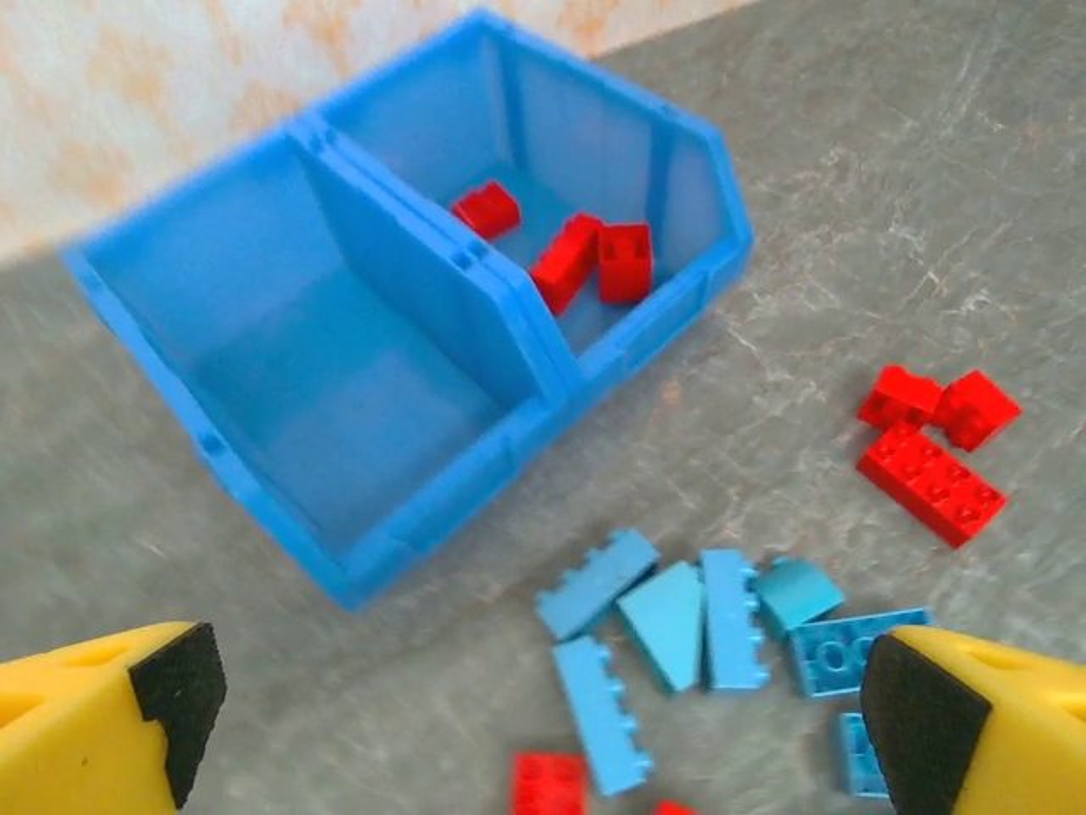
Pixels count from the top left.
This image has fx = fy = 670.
Operator: A snug case is made for the light blue brick @ [662, 612] and another for the blue bin @ [363, 364]. Which case should the gripper reach for to store the blue bin @ [363, 364], the bigger box or the smaller box?
Robot: the bigger box
Operator: Looking through the camera, which side of the red lego @ [906, 466] does the light blue brick @ [662, 612] not sit on, left or right?
Robot: right
Operator: Which way, left or right in the camera's view, would the red lego @ [906, 466] move if kicked on the side turned toward the light blue brick @ [662, 612]?
Robot: right
Operator: If the gripper ignored the item closer to the image's top edge, which of the light blue brick @ [662, 612] or the red lego @ [906, 466] would it pick?
Robot: the light blue brick
Operator: Centered and lined up on top of the blue bin @ [363, 364], would the light blue brick @ [662, 612] extend past both ends of it?
Robot: no
